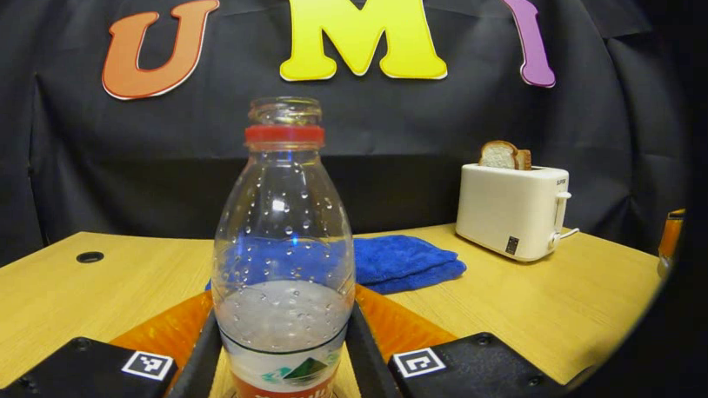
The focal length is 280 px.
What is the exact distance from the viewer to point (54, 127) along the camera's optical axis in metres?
0.348

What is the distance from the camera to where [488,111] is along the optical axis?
1.745 ft

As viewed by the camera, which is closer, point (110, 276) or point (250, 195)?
point (250, 195)

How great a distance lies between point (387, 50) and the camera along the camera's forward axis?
46.5 centimetres

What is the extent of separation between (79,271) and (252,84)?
0.469m

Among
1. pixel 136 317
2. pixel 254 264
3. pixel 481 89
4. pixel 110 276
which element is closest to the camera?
pixel 254 264

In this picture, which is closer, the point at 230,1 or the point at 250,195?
the point at 250,195

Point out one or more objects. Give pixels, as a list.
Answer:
- water bottle [283,267]

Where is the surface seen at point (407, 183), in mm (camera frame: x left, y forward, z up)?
(-104, 527, 31)

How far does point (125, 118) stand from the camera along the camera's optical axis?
1.292 ft

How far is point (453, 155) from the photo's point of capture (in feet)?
1.756

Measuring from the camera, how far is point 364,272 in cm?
32.7

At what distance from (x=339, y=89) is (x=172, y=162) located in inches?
13.56

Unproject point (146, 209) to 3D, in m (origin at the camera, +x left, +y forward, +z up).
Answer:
(0.413, 0.448, -0.034)

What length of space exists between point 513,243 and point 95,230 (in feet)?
2.800

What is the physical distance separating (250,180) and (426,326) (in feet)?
0.329

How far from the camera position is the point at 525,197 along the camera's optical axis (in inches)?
14.19

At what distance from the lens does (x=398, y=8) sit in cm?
45.3
